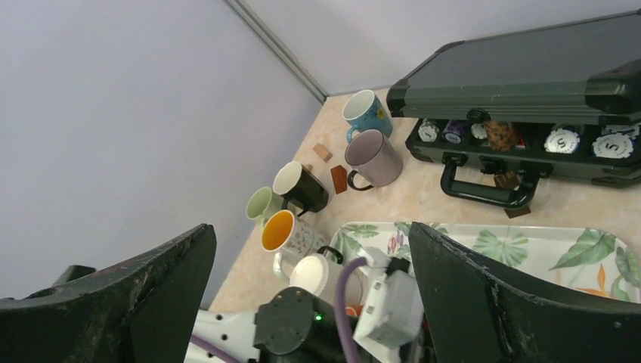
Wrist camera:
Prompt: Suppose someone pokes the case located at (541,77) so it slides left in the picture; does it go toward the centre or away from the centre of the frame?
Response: Toward the centre

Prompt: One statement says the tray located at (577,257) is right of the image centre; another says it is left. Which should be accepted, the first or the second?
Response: The first

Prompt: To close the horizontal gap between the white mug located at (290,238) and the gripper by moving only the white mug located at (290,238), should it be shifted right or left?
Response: Right

